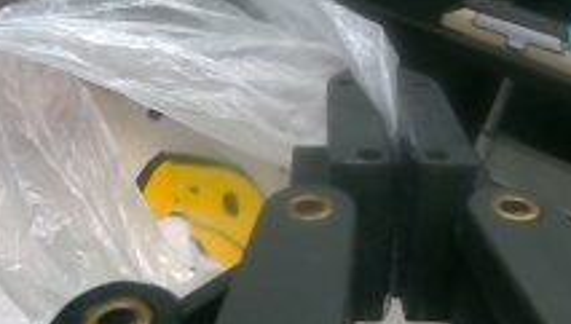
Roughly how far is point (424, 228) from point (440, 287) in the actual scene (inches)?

0.4 inches

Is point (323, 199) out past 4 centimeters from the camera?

yes

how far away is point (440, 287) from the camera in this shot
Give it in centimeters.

8.3 centimeters

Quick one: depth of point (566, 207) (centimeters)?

163.8 centimeters

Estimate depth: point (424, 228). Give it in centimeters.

8.0 centimeters

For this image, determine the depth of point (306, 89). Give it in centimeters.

12.5 centimeters

